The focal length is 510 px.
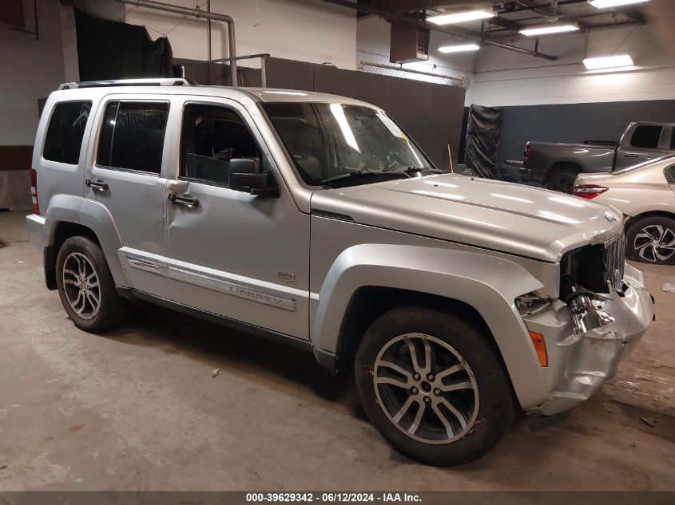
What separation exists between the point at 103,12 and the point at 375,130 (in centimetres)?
764

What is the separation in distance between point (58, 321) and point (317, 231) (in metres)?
3.15

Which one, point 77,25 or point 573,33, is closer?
point 77,25

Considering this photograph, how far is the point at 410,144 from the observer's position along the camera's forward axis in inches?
160

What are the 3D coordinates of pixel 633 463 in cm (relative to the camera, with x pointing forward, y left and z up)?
(275, -161, -115)

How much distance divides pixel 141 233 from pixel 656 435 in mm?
3619

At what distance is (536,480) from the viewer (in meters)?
2.60

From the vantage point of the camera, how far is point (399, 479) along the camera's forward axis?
2566 mm

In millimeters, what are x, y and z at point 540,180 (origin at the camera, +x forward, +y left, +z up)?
(11812, -4736, 1678)

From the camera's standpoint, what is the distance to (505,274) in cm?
229

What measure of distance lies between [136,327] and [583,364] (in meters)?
3.65

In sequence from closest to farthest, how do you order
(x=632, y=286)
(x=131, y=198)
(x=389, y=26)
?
1. (x=632, y=286)
2. (x=131, y=198)
3. (x=389, y=26)

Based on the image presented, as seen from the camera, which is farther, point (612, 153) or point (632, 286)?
point (612, 153)

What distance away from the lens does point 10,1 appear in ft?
31.4

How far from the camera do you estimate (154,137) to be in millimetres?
3605

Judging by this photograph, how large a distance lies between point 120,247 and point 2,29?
9537mm

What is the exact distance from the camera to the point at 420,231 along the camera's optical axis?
2508mm

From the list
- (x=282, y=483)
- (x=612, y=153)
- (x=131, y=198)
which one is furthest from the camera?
(x=612, y=153)

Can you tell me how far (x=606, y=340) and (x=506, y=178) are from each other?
14.2 metres

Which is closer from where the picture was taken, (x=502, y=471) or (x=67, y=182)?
(x=502, y=471)

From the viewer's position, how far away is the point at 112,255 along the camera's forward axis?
3926 millimetres

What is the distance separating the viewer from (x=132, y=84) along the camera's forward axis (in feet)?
13.2

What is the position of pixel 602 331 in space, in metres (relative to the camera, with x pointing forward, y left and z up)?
(2.38, -1.25, -0.37)
